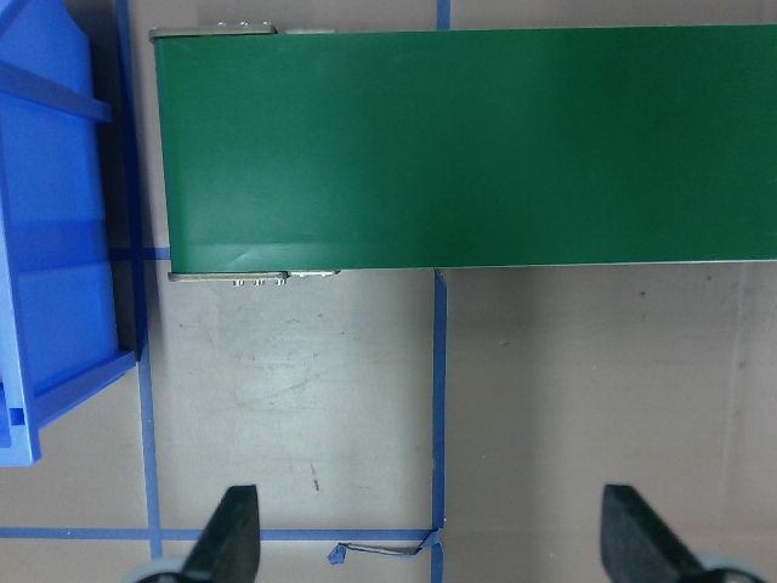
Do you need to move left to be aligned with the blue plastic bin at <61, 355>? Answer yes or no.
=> Yes.
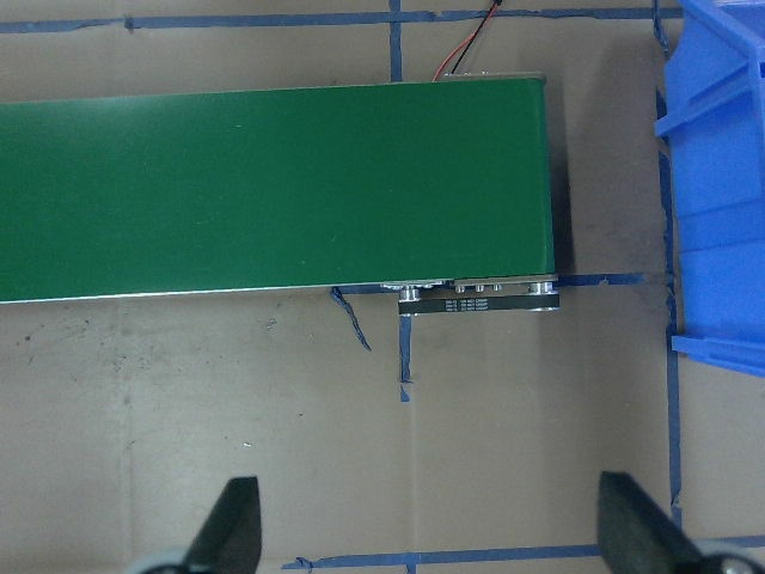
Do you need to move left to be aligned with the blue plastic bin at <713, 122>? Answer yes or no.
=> No.
